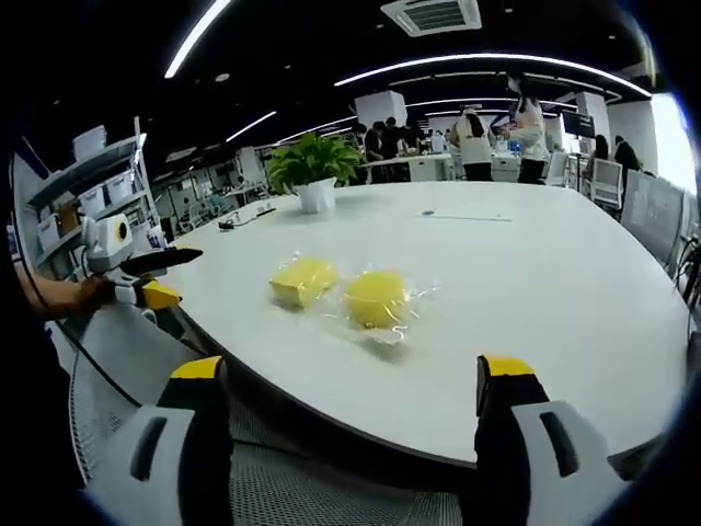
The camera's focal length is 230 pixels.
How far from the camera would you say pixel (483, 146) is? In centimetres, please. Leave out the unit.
204.3
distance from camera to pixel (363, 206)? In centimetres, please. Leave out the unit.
85.9
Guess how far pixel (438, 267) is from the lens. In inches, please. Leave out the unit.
15.0
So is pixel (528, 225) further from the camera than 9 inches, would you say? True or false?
True.
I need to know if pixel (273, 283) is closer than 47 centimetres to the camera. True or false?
True.
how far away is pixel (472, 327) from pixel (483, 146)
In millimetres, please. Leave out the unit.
2595
